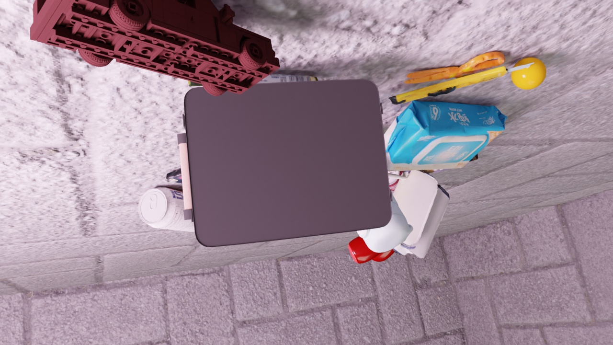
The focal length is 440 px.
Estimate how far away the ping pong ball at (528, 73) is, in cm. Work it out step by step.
Edges: (510, 73), (546, 73)
True size across the line of sight ≈ 4.5 cm
Size in the image = 546 − 510 = 36 px
Distance = focal length × true size / size in the image = 440 × 4.5 / 36 = 55.0 cm
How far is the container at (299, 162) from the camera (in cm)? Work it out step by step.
Edges: (188, 162), (386, 162)
True size across the line of sight ≈ 23.1 cm
Size in the image = 386 − 188 = 198 px
Distance = focal length × true size / size in the image = 440 × 23.1 / 198 = 51.3 cm
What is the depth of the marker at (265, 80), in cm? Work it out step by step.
Edges: (187, 82), (316, 77)
True size across the line of sight ≈ 14.1 cm
Size in the image = √((316 − 187)² + (82 − 77)²) = 129 px
Distance = focal length × true size / size in the image = 440 × 14.1 / 129 = 48.1 cm
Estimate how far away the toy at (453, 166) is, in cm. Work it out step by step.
Edges: (434, 169), (466, 164)
True size across the line of sight ≈ 7.2 cm
Size in the image = √((466 − 434)² + (169 − 164)²) = 32 px
Distance = focal length × true size / size in the image = 440 × 7.2 / 32 = 99.0 cm
